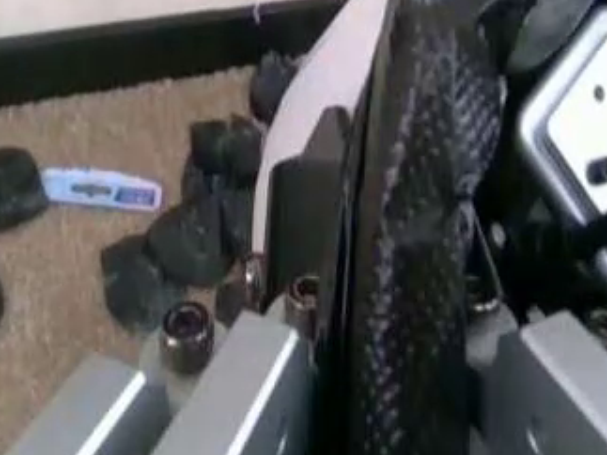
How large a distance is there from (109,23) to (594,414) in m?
0.492

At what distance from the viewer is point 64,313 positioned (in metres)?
0.438

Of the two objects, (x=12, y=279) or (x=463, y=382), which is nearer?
(x=463, y=382)

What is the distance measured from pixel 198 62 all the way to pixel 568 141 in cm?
45.1

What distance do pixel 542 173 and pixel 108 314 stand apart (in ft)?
1.196

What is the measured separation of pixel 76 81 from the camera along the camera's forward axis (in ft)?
1.682

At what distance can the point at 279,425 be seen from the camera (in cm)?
8.5

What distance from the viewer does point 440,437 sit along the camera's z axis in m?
0.090

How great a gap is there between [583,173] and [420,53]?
78 mm

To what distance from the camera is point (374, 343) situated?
89 millimetres

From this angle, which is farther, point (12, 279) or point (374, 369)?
point (12, 279)

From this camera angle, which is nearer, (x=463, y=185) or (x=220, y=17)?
(x=463, y=185)

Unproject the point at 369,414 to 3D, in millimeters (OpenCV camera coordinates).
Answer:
(10, 20, 90)

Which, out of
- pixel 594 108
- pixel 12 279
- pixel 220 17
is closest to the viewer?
pixel 594 108

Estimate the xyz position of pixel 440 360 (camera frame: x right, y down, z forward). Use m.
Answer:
(0.020, 0.014, 0.089)

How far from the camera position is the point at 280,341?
0.087 meters

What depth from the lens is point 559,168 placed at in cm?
14.4

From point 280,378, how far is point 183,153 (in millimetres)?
456

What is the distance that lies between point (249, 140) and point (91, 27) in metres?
0.151

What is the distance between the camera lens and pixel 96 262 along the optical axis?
461 millimetres

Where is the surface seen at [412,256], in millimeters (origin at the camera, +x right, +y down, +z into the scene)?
(15, 3, 87)

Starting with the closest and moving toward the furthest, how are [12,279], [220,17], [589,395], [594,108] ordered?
[589,395] < [594,108] < [12,279] < [220,17]

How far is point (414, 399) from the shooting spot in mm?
89
